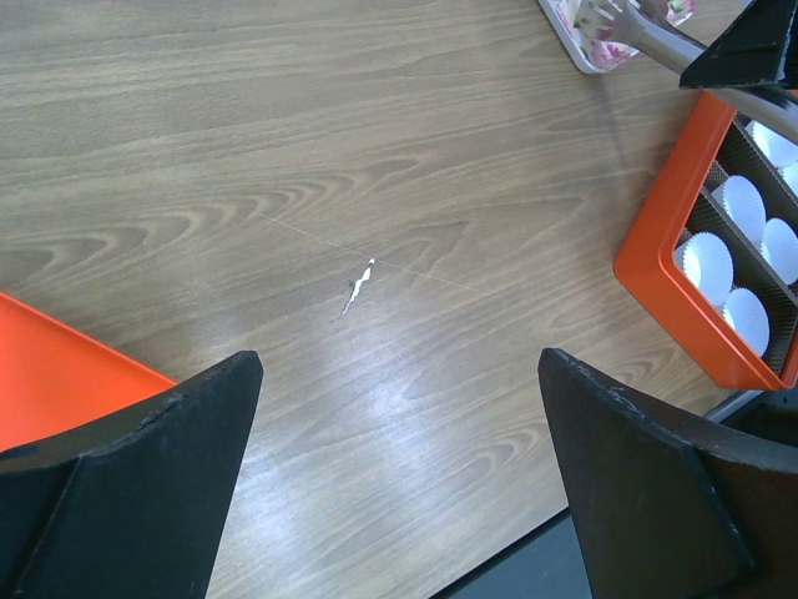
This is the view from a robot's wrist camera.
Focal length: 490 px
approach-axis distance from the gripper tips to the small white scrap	6.3 inches
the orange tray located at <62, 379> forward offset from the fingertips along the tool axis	2.2 inches
